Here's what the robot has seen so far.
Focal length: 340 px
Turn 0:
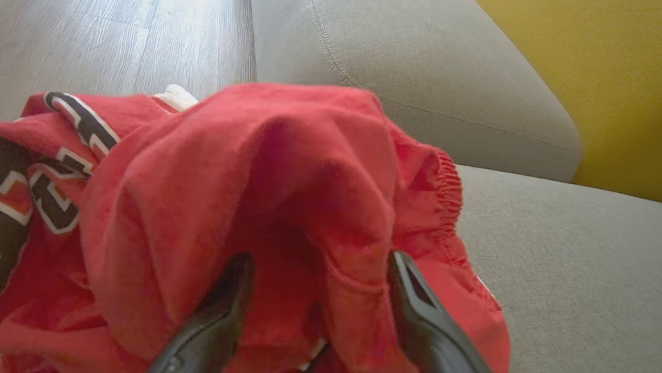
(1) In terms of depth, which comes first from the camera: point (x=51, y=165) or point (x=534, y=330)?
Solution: point (x=51, y=165)
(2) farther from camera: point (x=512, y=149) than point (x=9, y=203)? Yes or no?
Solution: yes
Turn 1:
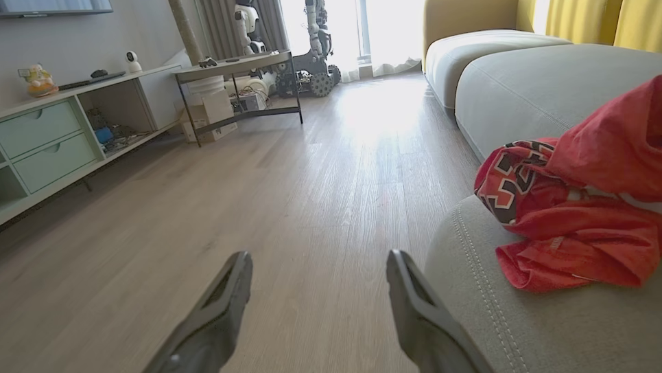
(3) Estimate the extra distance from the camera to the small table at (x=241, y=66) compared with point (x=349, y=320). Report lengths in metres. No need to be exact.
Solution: approximately 1.44 m
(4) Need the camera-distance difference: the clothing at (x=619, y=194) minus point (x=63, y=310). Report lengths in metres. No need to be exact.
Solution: approximately -0.67 m
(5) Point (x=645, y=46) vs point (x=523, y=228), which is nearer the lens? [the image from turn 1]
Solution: point (x=523, y=228)
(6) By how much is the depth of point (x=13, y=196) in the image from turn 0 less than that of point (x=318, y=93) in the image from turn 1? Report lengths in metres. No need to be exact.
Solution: 3.27 m
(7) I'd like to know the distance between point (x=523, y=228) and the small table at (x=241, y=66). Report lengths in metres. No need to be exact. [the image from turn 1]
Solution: approximately 2.18 m
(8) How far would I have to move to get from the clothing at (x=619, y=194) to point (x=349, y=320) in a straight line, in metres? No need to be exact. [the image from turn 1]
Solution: approximately 0.60 m
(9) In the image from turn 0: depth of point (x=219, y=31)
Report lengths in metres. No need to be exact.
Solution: approximately 1.09 m
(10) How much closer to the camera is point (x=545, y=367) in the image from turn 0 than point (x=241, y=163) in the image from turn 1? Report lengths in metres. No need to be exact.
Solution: 1.67 m
